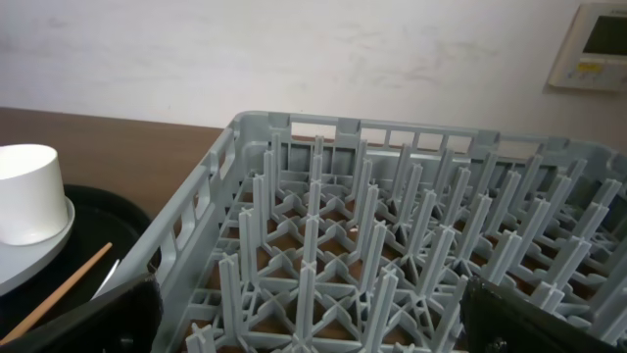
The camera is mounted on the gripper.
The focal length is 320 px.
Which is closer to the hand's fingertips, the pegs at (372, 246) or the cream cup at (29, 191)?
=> the pegs
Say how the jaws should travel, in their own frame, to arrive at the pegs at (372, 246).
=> 2.0 inches right / 3.7 inches down / 5.8 inches forward
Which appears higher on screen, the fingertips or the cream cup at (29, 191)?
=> the cream cup at (29, 191)
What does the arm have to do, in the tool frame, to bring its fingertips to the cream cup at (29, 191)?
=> 10.2 inches left / 2.4 inches down / 7.2 inches forward
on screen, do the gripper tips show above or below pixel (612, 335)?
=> above
